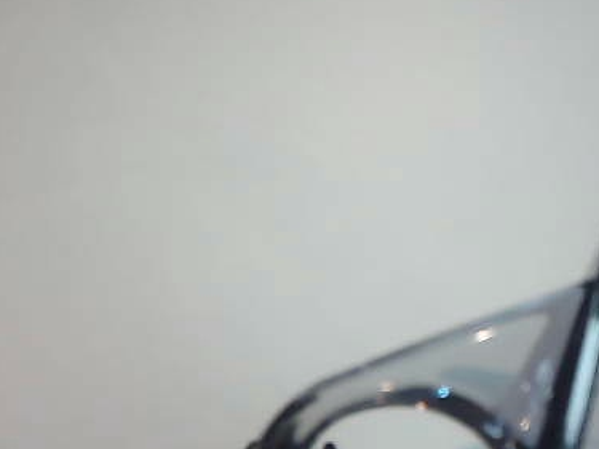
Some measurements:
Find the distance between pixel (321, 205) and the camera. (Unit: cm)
32.0 centimetres
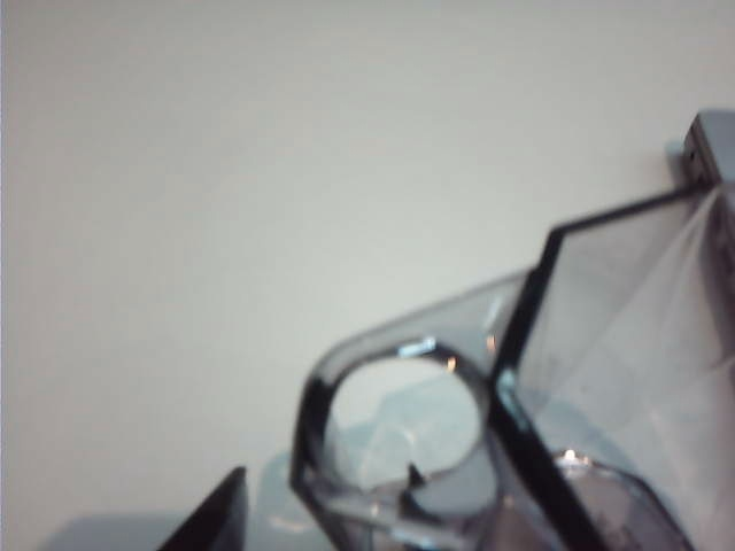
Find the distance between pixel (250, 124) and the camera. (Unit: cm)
27.2 centimetres
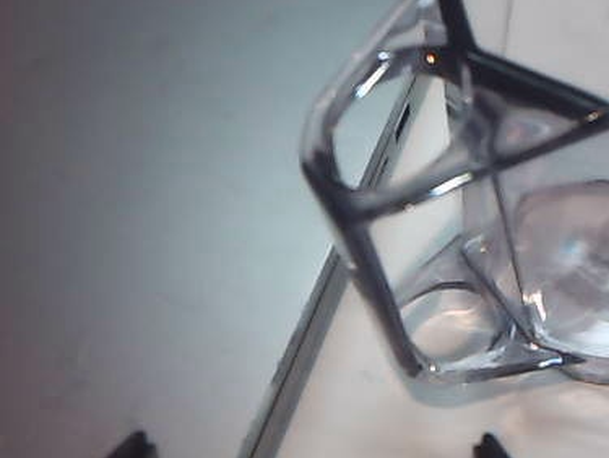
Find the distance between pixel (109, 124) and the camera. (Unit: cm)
22.2 centimetres
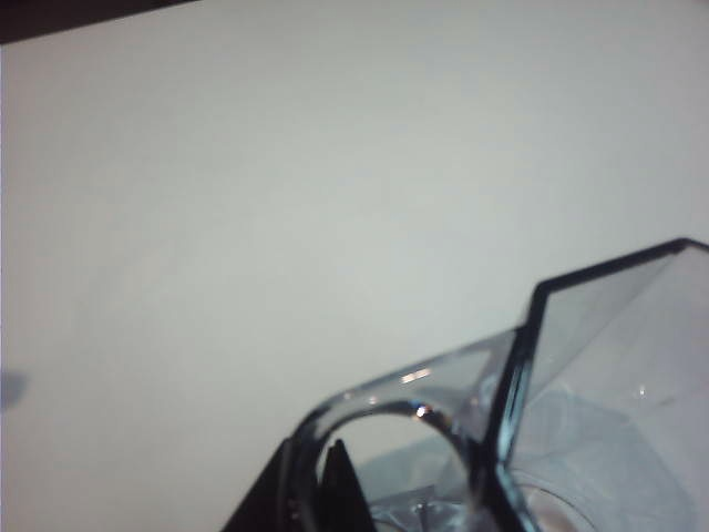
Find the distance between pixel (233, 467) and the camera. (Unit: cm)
18.5 centimetres
